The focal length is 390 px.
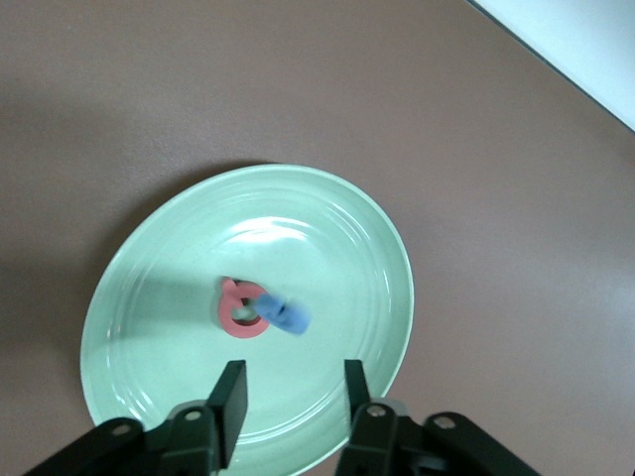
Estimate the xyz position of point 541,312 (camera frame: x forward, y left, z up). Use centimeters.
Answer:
(37.8, -21.9, -7.3)

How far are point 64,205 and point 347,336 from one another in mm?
183

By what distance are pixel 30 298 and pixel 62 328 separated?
20 mm

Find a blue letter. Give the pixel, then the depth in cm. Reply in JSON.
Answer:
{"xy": [286, 313], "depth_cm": 23.8}

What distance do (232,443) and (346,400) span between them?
0.04m

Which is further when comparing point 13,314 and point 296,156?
point 296,156

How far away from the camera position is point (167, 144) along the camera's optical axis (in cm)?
19.6

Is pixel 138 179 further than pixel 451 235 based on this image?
No

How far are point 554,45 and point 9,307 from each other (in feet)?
1.36

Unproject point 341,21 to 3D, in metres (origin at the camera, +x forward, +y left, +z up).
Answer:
(0.228, -0.013, 0.131)

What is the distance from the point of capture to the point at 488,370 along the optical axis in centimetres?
35.5

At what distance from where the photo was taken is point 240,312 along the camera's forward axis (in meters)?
0.23

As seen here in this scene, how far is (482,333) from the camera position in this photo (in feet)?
1.12

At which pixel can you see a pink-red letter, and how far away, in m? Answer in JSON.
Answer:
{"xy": [238, 309], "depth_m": 0.225}

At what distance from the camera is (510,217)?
0.33 m

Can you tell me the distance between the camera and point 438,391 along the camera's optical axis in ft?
1.07

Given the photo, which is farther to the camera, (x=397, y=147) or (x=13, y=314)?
(x=397, y=147)

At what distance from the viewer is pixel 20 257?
176 mm

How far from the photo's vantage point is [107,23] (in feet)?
0.58
